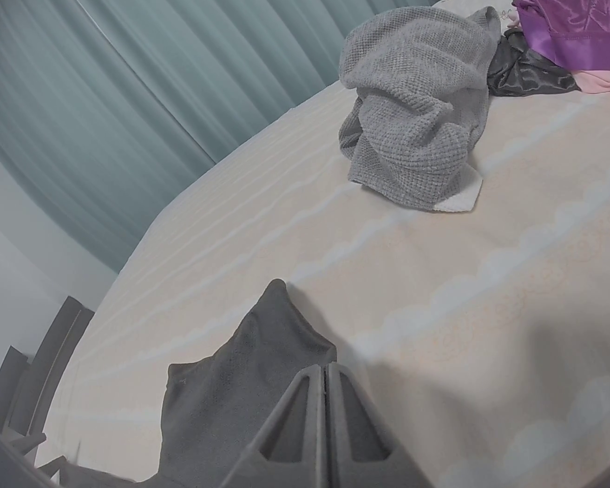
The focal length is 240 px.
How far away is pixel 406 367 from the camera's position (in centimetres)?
9.9

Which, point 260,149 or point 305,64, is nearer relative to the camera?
point 260,149

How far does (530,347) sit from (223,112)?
1.43 metres

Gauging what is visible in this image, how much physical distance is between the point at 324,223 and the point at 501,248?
5.61 inches

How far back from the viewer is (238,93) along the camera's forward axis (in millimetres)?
1107

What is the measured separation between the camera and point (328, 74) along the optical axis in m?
1.05

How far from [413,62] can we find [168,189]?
164.1 cm

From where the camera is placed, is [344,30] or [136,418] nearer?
[136,418]

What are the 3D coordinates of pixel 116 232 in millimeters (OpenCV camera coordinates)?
(-1548, -93, 1689)

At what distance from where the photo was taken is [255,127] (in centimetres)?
121.7

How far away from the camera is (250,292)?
212 millimetres

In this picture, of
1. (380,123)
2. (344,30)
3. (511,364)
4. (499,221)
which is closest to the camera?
(511,364)

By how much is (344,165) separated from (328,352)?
0.714 ft

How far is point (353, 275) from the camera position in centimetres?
15.6

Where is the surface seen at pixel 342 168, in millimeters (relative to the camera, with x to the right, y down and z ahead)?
(43, -87, 269)

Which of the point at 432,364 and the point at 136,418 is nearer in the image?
the point at 432,364

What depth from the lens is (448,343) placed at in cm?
9.5

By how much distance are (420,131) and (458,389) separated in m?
0.14

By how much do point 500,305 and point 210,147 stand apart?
147.0 cm

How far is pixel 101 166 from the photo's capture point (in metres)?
1.32

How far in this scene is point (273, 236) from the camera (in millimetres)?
255

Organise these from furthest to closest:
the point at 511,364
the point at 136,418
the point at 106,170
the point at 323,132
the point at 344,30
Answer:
the point at 106,170
the point at 344,30
the point at 323,132
the point at 136,418
the point at 511,364

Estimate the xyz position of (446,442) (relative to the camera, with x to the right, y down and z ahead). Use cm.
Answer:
(5.4, 7.8, 6.8)
